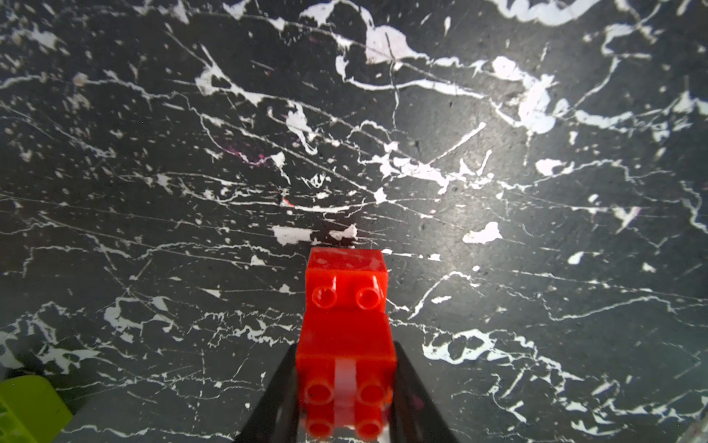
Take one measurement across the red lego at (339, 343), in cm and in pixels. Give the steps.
Actual size ≈ 2.9 cm
Endpoints: (299, 342), (393, 345)
Apparent size = √((393 - 299)² + (345 - 342)²) = 94 px
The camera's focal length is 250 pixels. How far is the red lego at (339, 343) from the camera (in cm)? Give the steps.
Distance from the camera = focal length × actual size / apparent size = 250 × 2.9 / 94 = 7.7 cm
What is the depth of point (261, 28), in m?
0.09
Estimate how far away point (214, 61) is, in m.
0.10
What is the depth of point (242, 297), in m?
0.13
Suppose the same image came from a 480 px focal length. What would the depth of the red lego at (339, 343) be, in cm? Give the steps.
Distance from the camera = focal length × actual size / apparent size = 480 × 2.9 / 94 = 14.8 cm
